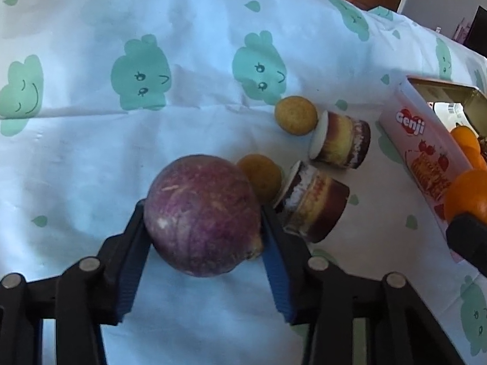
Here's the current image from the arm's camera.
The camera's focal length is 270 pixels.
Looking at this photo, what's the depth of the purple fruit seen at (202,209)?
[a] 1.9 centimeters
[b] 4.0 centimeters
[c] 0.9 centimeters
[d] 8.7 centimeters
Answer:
[d]
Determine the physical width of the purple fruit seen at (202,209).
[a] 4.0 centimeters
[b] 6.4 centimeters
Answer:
[a]
